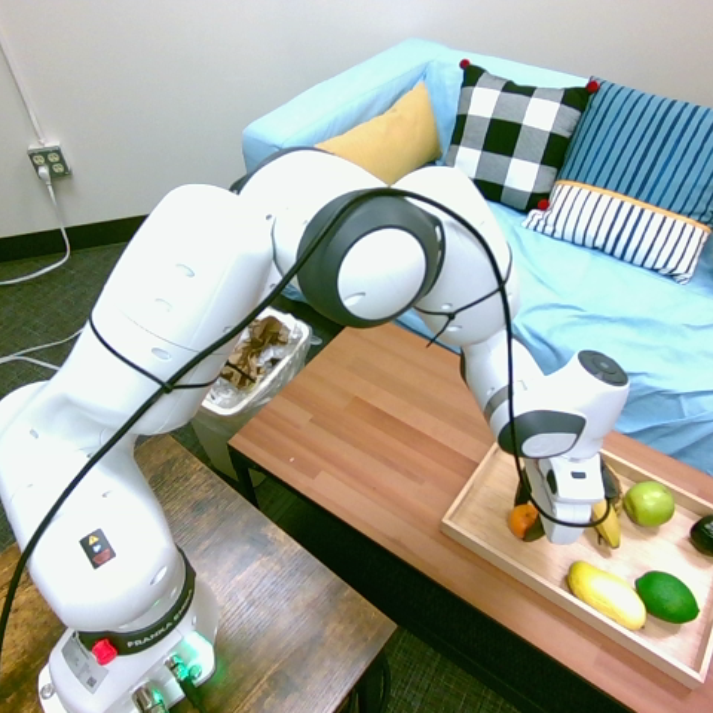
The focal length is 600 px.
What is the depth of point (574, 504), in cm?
80.5
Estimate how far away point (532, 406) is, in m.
0.731
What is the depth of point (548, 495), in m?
0.866
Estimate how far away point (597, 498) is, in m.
0.794
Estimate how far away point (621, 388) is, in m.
0.736
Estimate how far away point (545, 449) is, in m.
0.739
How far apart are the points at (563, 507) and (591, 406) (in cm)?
15.6
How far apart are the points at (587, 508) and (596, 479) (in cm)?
4.2
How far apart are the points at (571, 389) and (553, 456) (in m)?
0.089
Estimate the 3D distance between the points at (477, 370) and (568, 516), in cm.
23.2
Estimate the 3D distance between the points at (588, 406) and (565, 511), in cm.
16.1
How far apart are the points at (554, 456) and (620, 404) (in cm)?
10.4
